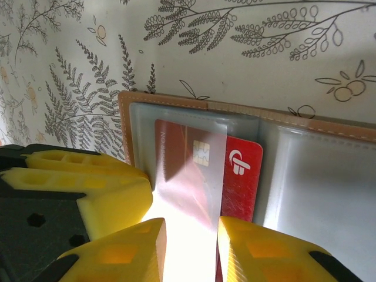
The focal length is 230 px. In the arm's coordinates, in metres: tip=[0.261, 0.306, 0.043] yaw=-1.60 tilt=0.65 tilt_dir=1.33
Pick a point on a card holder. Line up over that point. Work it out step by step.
Card holder: at (329, 124)
Going straight down, the gripper lands at: (213, 208)
Error right in the image ≈ 0.039 m
Error up in the image ≈ 0.043 m
Image right, in the arm's axes = (cos(yaw), sin(yaw)) = (cos(-1.60), sin(-1.60)) = (-0.029, -1.000)
Image up, in the arm's axes = (-sin(yaw), cos(yaw)) = (1.000, -0.029)
Move = error right · image right + error up · image up = 0.039 · (-0.029, -1.000) + 0.043 · (1.000, -0.029) = (0.042, -0.040) m
Target = tip + move = (0.261, 0.306) + (0.042, -0.040) = (0.303, 0.266) m
Distance to move = √(0.042² + (-0.040)²) = 0.058 m
Lined up to begin with (within 0.02 m)? 0.058 ≥ 0.02, so no
